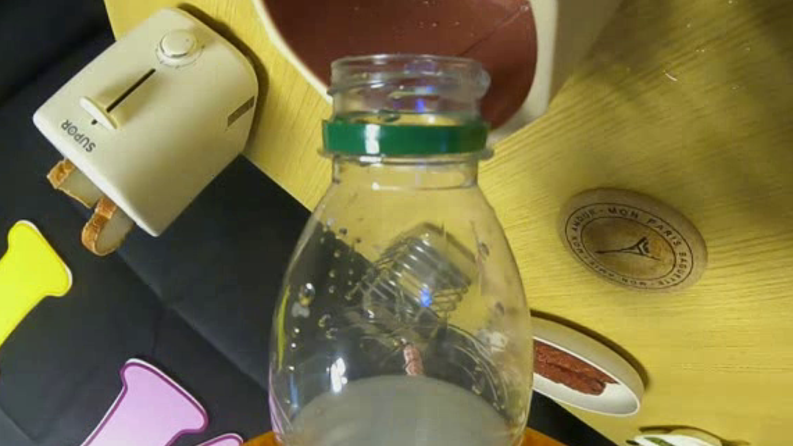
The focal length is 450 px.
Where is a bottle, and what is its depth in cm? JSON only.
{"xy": [402, 359], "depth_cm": 8.3}
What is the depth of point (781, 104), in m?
0.129
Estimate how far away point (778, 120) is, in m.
0.136
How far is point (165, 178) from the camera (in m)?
0.324
